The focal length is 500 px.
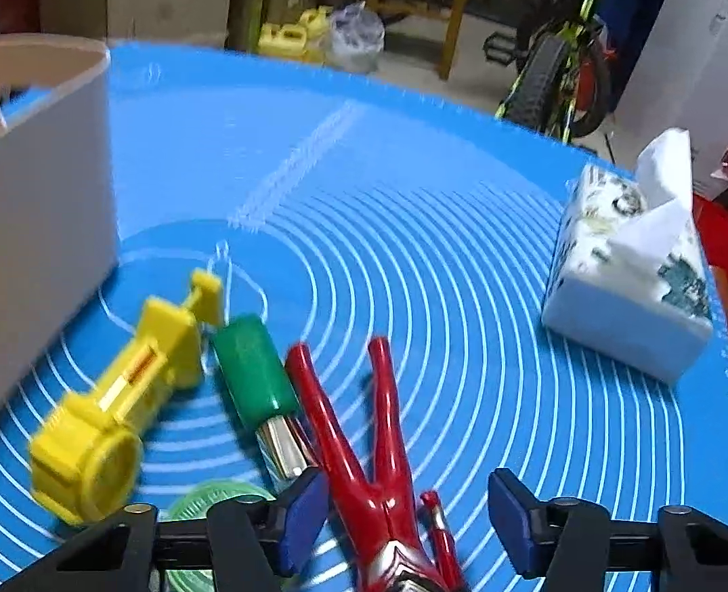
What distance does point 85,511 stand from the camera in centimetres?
13.7

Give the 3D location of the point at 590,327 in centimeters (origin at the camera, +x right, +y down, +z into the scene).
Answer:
(11.7, 1.4, 24.4)

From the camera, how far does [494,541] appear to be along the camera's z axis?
0.174 metres

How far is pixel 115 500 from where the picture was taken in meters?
0.155

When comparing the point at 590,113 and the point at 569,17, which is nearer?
the point at 569,17

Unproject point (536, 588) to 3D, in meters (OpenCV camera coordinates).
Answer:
(0.064, 0.110, 0.161)

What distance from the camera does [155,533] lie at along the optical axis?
79mm

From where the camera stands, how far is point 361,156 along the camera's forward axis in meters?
0.363

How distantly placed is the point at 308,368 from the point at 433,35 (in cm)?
240.3

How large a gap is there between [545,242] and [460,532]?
8.31 inches

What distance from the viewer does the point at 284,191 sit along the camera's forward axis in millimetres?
319

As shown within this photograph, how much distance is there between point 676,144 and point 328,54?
151.2 centimetres

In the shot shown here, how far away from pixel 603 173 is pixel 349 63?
1473mm

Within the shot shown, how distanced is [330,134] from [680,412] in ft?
1.021

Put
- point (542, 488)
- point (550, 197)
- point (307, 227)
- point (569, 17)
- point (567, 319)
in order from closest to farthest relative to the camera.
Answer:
1. point (542, 488)
2. point (567, 319)
3. point (307, 227)
4. point (550, 197)
5. point (569, 17)

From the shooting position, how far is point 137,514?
0.272 feet

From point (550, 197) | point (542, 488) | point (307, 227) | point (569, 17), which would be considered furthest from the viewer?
point (569, 17)

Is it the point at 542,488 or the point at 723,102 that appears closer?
the point at 542,488

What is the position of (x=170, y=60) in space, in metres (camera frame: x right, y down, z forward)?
(-0.208, -0.254, 0.471)

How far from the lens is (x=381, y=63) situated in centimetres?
180.6

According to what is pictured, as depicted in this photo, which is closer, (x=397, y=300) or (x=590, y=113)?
(x=397, y=300)

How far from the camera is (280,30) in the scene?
51.31 inches

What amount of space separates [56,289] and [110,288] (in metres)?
0.047
